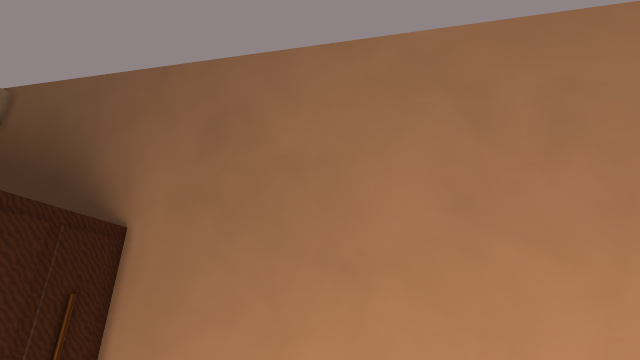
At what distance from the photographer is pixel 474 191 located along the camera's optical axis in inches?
43.66

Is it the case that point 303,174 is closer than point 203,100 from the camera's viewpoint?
Yes

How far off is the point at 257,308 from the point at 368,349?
0.377 metres

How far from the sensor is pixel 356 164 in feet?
4.046

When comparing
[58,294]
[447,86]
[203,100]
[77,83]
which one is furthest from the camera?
[77,83]

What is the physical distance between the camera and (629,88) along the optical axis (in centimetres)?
111.2

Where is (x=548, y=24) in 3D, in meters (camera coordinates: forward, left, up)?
(1.255, -0.835, 0.568)

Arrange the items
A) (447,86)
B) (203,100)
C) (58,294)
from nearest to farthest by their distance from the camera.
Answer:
1. (58,294)
2. (447,86)
3. (203,100)

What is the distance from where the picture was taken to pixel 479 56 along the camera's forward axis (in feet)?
4.176

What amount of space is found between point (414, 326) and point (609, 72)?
3.459 feet

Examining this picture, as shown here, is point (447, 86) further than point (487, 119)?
Yes

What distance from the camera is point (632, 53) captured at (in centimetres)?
114.9

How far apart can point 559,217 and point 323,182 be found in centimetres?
74.2

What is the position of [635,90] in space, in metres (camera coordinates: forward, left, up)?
(1.106, -1.015, 0.288)

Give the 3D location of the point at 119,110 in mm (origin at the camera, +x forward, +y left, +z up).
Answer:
(1590, 928, 322)

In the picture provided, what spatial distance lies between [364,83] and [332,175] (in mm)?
398

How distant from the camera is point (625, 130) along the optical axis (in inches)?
42.16

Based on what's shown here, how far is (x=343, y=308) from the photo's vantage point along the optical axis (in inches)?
42.32

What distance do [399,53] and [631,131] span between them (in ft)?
2.607

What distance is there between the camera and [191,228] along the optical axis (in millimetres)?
1293

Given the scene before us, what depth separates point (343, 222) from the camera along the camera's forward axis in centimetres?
117.0

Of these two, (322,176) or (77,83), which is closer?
(322,176)

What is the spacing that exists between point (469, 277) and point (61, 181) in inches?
66.45
